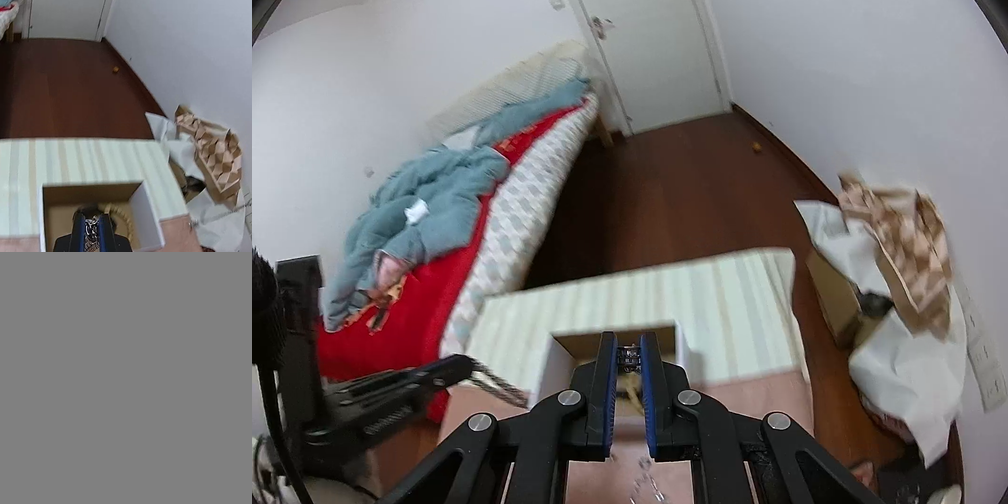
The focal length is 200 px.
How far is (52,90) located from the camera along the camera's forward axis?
1.315 metres

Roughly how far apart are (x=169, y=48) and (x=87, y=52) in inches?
39.47

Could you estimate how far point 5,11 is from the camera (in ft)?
3.731

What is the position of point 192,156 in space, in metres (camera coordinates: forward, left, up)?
(0.938, -0.330, -0.136)

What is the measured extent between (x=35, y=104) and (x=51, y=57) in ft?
2.476

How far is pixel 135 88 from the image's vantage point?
5.562 feet

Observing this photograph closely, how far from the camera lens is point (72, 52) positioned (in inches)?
74.73

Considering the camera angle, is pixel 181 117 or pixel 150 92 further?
pixel 150 92

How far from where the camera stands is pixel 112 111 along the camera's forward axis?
1.349 meters

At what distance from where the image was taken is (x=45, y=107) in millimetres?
1165

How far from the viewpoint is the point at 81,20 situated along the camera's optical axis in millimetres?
2060

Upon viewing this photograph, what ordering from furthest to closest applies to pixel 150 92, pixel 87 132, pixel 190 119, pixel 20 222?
pixel 150 92
pixel 87 132
pixel 190 119
pixel 20 222

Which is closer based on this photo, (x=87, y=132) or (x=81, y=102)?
(x=87, y=132)

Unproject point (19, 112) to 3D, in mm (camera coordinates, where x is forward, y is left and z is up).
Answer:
(1061, 619, 100)

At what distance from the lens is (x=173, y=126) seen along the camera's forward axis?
3.425ft

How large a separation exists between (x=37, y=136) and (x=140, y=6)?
141.7 centimetres

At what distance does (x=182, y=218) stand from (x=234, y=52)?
85.6cm

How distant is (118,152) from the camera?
0.467 metres

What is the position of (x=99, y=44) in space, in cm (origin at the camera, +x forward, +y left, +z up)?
(228.4, 28.0, 100.5)

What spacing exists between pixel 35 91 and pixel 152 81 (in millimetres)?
862

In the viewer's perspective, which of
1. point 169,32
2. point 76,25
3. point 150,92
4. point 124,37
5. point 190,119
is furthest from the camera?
point 76,25

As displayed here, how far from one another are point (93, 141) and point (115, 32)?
6.288 ft

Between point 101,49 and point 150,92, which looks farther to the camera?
point 101,49
